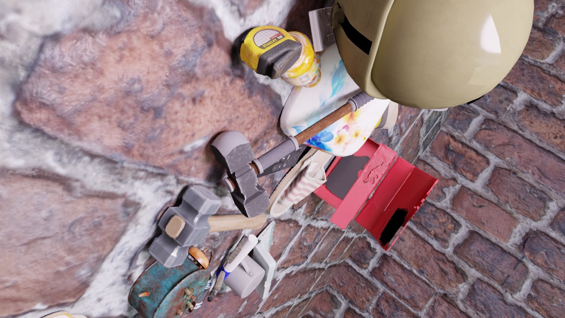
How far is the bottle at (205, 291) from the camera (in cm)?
77.1
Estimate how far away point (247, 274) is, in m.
0.867
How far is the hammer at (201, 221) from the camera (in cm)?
70.9
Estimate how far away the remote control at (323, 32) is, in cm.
56.9
